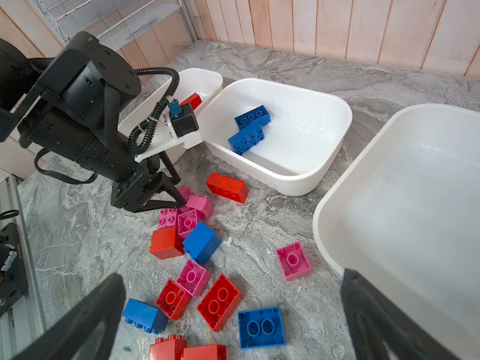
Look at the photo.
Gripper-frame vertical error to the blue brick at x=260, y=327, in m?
0.178 m down
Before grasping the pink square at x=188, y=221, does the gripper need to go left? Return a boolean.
True
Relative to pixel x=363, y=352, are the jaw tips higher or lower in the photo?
Higher
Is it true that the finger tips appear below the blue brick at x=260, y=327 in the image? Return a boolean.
False
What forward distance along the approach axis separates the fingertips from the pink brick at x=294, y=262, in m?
Approx. 0.125 m
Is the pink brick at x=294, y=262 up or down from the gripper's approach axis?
Down
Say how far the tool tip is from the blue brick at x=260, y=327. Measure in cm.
Approx. 19.7 cm
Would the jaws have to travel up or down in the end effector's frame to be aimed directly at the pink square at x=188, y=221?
Down
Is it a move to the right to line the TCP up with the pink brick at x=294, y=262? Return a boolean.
True
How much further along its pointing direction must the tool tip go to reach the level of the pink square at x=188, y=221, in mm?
Approx. 205 mm
